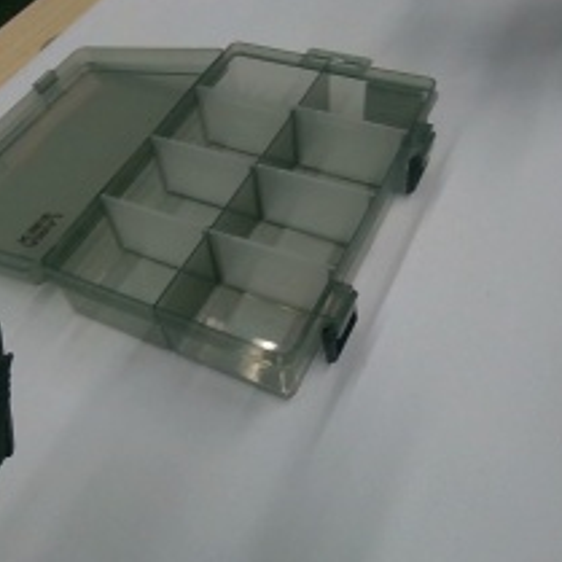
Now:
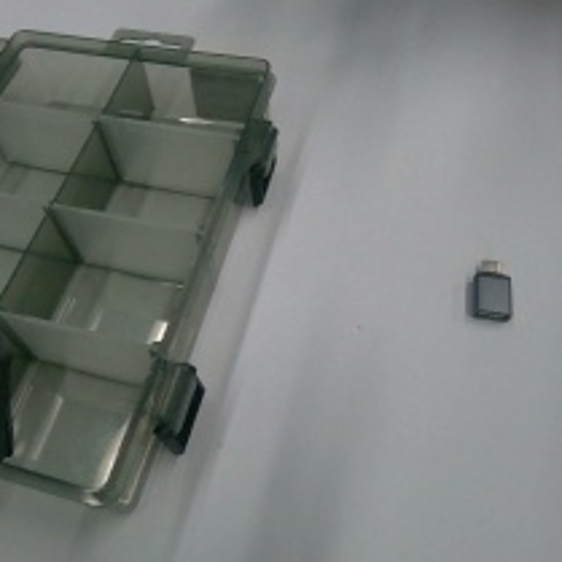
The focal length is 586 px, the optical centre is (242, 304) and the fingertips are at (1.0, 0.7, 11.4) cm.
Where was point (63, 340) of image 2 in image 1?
[257, 258]
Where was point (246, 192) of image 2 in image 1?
[403, 179]
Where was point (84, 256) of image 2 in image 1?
[266, 214]
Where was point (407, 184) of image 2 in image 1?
[540, 190]
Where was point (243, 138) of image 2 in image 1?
[409, 134]
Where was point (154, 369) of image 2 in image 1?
[329, 284]
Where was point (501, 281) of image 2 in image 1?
out of view
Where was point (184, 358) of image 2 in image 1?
[349, 285]
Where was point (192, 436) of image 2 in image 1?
[343, 351]
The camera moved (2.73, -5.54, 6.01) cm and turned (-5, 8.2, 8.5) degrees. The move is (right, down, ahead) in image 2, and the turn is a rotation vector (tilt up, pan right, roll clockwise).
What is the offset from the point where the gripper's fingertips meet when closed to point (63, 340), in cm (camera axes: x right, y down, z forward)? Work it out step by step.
In image 1: (257, 258)
Lens distortion: small
Corrected for the turn = (257, 258) rotated by (5, -8.2, -8.5) degrees = (162, 210)
Disparity in y = 210 - 340 = -130 px
Pixels from centre = 210 - 304 = -94 px
Depth = (focal length * move down - pixels from centre * move ahead) / disparity = (586 * (-5.54) - (-94) * 6.01) / (-130) = (-3246.44 - (-564.94)) / (-130) = -2681.5 / (-130) = 20.6 cm
Right of the camera = (x - centre x) * depth / focal length = (63 - 242) * 20.6 / 586 = -6.3 cm
Down from the camera = (y - centre y) * depth / focal length = (340 - 304) * 20.6 / 586 = 1.3 cm
From the fingertips = (right, down, depth) - fingertips = (-6.3, 1.3, 20.6) - (1.0, 0.7, 11.4) = (-7.3, 0.6, 9.2) cm
Is that point where the fingertips would close? no
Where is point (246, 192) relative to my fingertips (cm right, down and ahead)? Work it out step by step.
In image 1: (403, 179)
Lens distortion: small
Corrected for the turn = (403, 179) rotated by (5, -8.2, -8.5) degrees = (295, 112)
Disparity in y = 112 - 192 = -80 px
Pixels from centre = 112 - 304 = -192 px
Depth = (focal length * move down - pixels from centre * move ahead) / disparity = (586 * (-5.54) - (-192) * 6.01) / (-80) = (-3246.44 - (-1153.92)) / (-80) = -2092.52 / (-80) = 26.2 cm
Right of the camera = (x - centre x) * depth / focal length = (246 - 242) * 26.2 / 586 = 0.2 cm
Down from the camera = (y - centre y) * depth / focal length = (192 - 304) * 26.2 / 586 = -5.0 cm
From the fingertips = (right, down, depth) - fingertips = (0.2, -5.0, 26.2) - (1.0, 0.7, 11.4) = (-0.8, -5.7, 14.8) cm
Is that point where the fingertips would close? no
